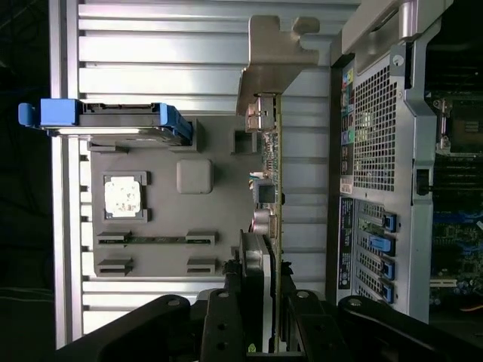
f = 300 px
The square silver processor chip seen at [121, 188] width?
1.8 in.
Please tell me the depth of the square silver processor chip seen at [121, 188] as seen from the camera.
14.4 in.
